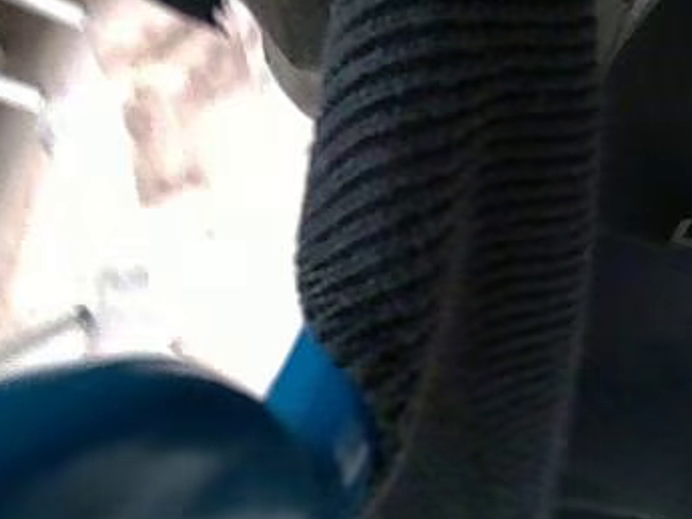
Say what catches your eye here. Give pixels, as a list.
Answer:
- blue hanger (101, 471)

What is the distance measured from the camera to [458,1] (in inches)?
2.08

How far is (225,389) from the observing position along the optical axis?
0.065m

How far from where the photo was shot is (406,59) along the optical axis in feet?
0.178

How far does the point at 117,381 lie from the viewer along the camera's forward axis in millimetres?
59

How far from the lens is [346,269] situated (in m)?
0.063

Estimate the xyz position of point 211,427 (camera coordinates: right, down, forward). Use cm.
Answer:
(-1.0, 1.2, 6.1)

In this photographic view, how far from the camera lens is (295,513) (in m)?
0.066

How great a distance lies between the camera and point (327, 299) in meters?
0.065

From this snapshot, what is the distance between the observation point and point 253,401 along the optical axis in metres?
0.067

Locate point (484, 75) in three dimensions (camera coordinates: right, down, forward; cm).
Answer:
(1.0, -1.3, 5.5)

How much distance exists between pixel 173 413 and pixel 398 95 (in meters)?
0.028
